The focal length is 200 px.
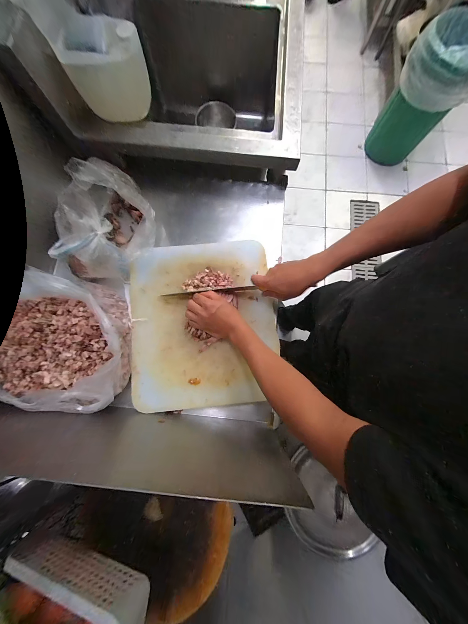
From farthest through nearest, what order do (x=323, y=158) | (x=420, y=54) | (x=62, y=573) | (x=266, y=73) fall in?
(x=323, y=158) → (x=420, y=54) → (x=266, y=73) → (x=62, y=573)

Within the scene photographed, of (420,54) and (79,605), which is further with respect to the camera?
(420,54)

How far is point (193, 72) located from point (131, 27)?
0.53 m

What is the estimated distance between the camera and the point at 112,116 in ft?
1.86

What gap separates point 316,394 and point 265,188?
0.55 meters

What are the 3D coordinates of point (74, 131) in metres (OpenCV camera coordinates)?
(-0.379, -0.431, 0.473)

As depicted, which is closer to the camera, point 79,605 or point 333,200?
point 79,605

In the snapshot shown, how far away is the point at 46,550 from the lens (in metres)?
0.32

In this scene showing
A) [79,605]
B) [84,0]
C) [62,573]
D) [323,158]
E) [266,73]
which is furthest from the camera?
[323,158]

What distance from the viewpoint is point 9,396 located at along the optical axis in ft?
1.22

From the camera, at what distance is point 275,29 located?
69.7cm

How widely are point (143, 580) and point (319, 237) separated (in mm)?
1656

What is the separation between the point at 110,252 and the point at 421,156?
2138 mm

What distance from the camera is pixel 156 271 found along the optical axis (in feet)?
1.64

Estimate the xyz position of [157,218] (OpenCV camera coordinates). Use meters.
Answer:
(-0.205, -0.248, 0.528)

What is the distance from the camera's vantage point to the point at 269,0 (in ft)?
2.41

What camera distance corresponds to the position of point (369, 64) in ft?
5.36

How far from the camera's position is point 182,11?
0.67 m

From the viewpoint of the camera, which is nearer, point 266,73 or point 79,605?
point 79,605

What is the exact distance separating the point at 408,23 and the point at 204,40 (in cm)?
150.8

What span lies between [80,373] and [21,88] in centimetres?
58.5

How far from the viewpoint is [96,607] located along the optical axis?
0.26m

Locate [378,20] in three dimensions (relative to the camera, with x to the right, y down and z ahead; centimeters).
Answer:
(112.6, -226.4, 154.5)
